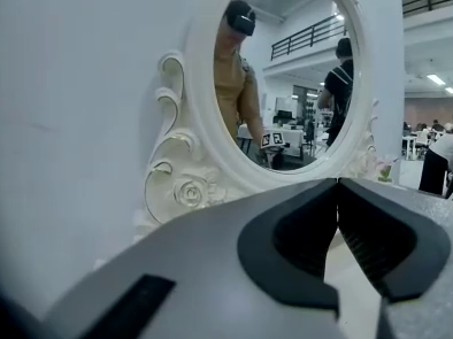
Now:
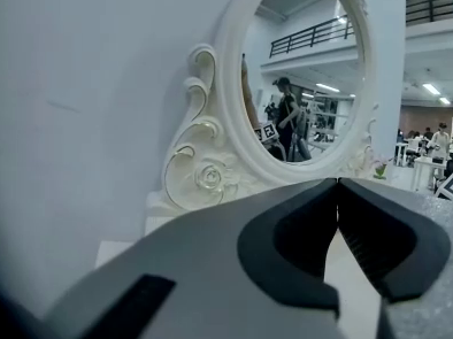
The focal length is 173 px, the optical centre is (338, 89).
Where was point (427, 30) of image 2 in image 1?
[426, 20]
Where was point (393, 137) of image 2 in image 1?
[399, 133]
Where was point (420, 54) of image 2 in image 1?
[421, 45]
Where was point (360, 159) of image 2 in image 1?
[362, 161]
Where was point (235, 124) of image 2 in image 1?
[212, 135]
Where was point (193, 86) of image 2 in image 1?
[162, 97]
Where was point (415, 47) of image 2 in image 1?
[415, 38]
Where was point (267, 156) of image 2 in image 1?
[251, 167]
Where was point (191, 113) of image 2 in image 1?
[165, 126]
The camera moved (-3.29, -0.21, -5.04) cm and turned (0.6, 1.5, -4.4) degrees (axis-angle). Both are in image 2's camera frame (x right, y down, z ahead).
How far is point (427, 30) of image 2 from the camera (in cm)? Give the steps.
Same point in image 1: (426, 20)
Lens distortion: too large to triangulate
Estimated depth ~ 260.8 cm
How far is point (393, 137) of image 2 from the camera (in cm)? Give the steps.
Same point in image 1: (399, 133)
Lens distortion: small
Corrected for the turn = (399, 133) rotated by (-0.6, -1.5, 4.4) degrees = (391, 139)
Disparity in x = 391 - 393 = -2 px, too small to triangulate
Estimated depth ~ 90.3 cm
